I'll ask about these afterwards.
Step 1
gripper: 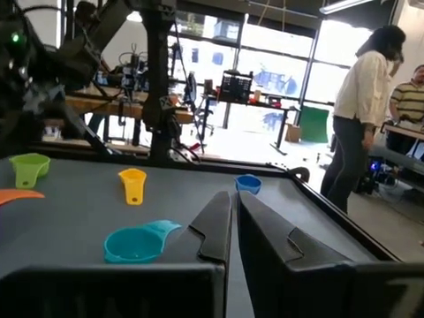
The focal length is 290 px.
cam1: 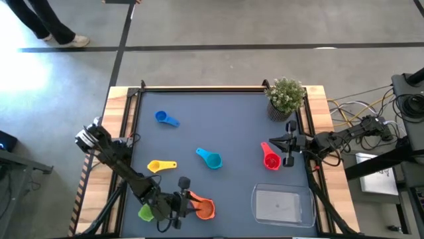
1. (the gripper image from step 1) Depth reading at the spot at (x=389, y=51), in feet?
6.3 ft.
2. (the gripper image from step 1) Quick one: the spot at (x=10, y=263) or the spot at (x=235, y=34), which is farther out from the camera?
The spot at (x=235, y=34).
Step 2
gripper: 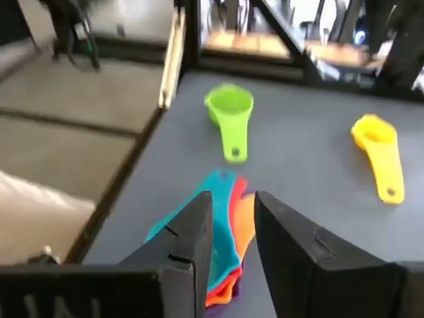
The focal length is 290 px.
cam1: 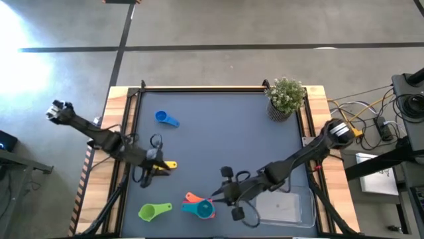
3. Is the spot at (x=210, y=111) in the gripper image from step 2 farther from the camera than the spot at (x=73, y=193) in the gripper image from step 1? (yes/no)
No.
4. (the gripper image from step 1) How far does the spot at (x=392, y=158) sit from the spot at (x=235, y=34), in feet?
9.2 ft.
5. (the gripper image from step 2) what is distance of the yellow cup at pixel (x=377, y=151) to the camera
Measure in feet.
1.2 ft.
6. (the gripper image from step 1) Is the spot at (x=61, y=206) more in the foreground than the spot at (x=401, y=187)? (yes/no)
Yes.
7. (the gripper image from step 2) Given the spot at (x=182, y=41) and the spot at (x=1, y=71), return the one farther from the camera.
The spot at (x=1, y=71).
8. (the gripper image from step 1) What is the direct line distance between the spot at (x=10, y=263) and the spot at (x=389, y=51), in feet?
7.5 ft.
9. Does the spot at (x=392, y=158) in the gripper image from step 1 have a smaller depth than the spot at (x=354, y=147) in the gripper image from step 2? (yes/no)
No.
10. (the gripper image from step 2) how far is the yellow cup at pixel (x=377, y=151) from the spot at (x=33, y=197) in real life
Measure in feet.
2.2 ft.
